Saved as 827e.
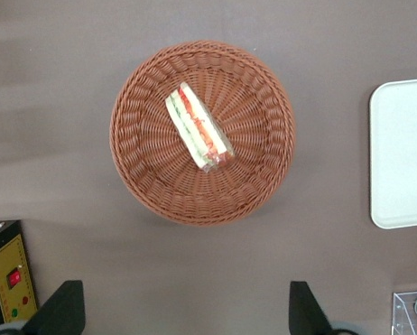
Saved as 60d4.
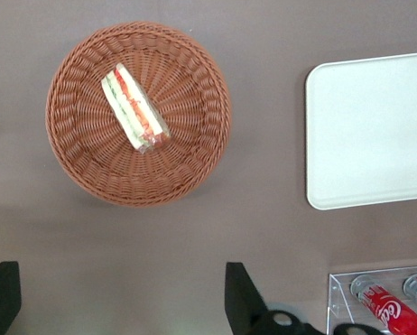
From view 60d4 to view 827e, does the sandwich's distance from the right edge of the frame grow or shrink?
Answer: shrink
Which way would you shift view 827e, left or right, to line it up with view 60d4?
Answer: left
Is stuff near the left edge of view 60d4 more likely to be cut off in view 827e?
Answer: no
